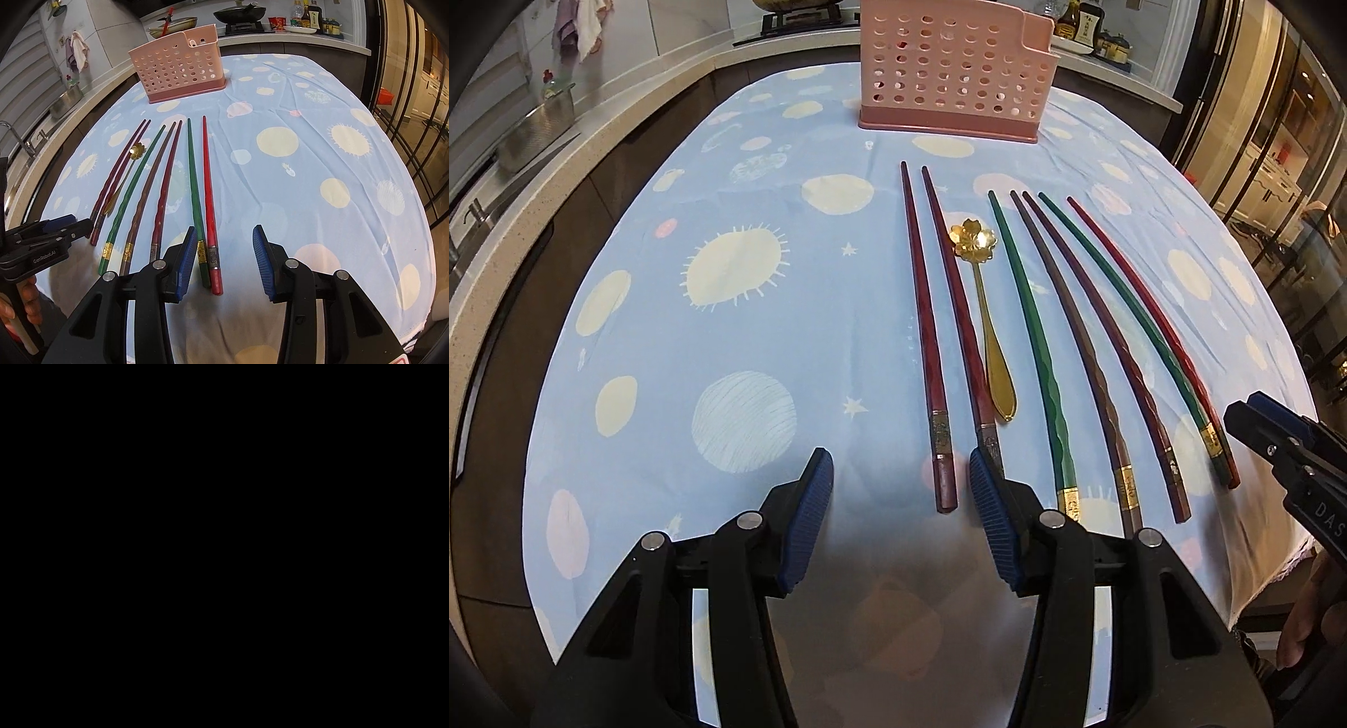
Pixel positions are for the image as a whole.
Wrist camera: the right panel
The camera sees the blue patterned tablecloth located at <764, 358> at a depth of 15.1 centimetres.
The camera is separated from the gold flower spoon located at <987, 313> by 16.9 centimetres.
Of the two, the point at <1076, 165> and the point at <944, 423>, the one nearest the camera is the point at <944, 423>.
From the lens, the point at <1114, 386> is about 15.0 centimetres away.
